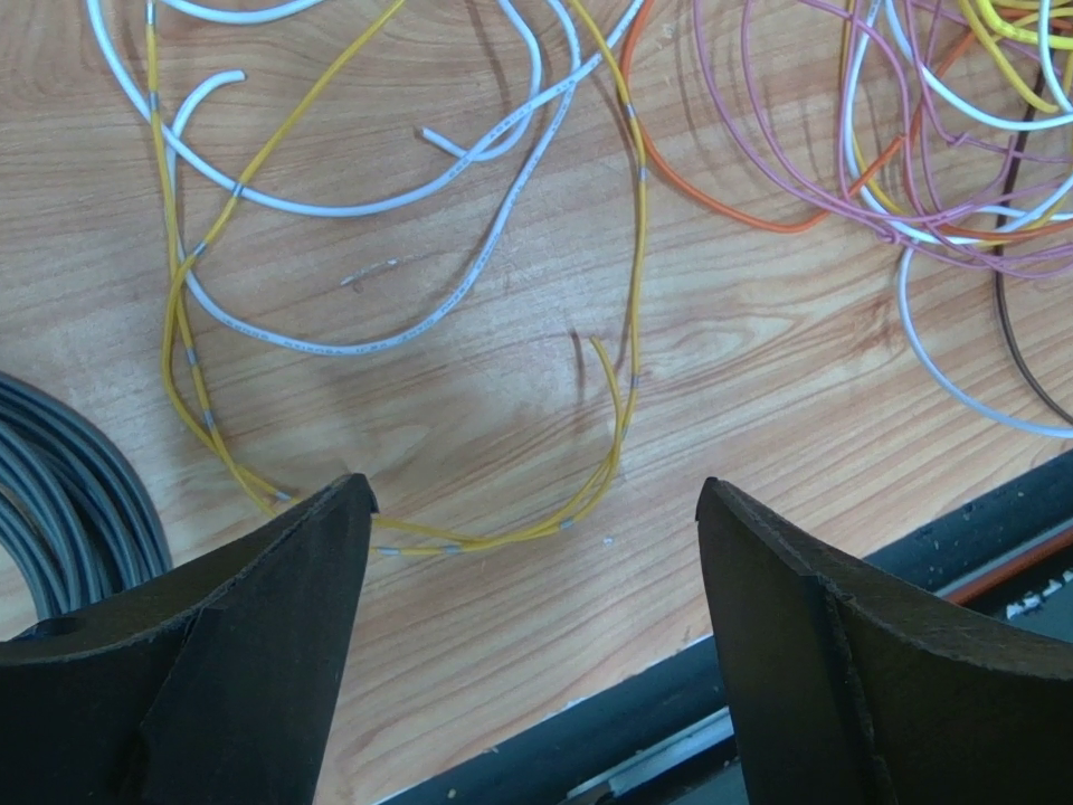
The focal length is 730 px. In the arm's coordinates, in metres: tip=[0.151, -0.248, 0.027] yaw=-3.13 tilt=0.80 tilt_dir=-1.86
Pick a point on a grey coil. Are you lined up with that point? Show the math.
Grey coil: pixel (30, 486)
Spot straight below the gripper: (508, 480)
Gap right in the image ≈ -0.094 m
Gap up in the image ≈ 0.006 m
Image right, in the arm's axes = (cos(yaw), sin(yaw)) = (cos(-3.13), sin(-3.13)) = (-1.000, -0.012)
Image up, in the arm's axes = (-sin(yaw), cos(yaw)) = (0.012, -1.000)
Move = gap right × image right + gap up × image up = -0.094 × (-1.000, -0.012) + 0.006 × (0.012, -1.000) = (0.094, -0.005) m
New position = tip + move = (0.151, -0.248) + (0.094, -0.005) = (0.245, -0.253) m
Distance to move = √(0.094² + (-0.005)²) = 0.094 m
Lined up (within 0.02 m)? 0.094 ≥ 0.02, so no
